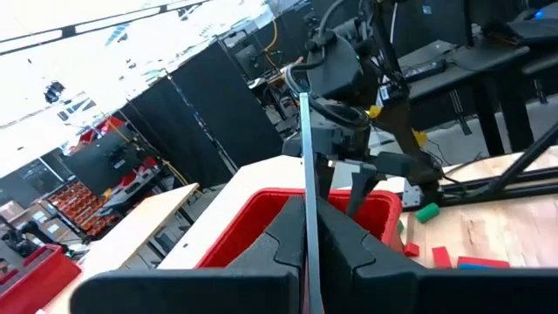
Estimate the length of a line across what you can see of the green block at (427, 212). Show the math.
Actual size ≈ 6.5 cm
Edges: (417, 219), (438, 206)
Size in the image = √((438 - 417)² + (219 - 206)²) = 25 px
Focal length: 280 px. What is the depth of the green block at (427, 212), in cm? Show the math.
Depth = focal length × actual size / size in the image = 280 × 6.5 / 25 = 72.8 cm
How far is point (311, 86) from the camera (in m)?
0.344
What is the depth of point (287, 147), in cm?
43.2
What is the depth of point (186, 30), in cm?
443.0
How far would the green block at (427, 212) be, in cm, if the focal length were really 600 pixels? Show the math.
Depth = focal length × actual size / size in the image = 600 × 6.5 / 25 = 156.0 cm
